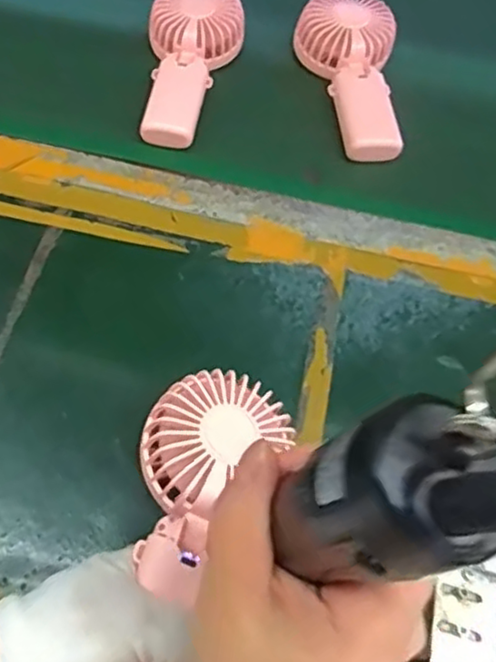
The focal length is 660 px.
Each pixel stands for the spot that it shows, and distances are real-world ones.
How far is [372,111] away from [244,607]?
43.2 cm

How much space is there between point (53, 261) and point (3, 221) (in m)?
0.06

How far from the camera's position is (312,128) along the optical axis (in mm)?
573

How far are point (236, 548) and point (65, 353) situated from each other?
0.25 meters

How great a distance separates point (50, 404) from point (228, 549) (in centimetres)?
22.8

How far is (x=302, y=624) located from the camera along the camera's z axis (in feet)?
0.76

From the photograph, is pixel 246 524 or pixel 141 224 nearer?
pixel 246 524

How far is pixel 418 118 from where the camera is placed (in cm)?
61.7

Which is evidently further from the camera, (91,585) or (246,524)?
(91,585)

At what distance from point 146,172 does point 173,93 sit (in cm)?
8.0

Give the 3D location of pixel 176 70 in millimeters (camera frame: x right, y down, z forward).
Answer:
(-62, -230, 551)

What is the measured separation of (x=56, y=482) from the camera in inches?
16.09

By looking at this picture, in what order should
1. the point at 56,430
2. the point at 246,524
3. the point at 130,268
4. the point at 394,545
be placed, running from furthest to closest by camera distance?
the point at 130,268
the point at 56,430
the point at 246,524
the point at 394,545

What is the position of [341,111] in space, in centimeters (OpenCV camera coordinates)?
(7.9, -18.9, 55.8)

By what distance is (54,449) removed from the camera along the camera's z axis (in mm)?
418

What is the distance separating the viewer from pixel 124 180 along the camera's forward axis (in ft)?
1.69

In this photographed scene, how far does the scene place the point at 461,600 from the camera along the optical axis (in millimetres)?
309

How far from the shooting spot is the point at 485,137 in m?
0.61

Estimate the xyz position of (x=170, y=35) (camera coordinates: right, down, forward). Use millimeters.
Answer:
(-70, -269, 564)

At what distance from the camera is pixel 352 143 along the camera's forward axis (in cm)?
54.1

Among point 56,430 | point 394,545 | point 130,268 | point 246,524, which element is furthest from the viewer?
point 130,268

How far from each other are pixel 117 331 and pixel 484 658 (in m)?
0.27

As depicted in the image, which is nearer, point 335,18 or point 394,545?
point 394,545
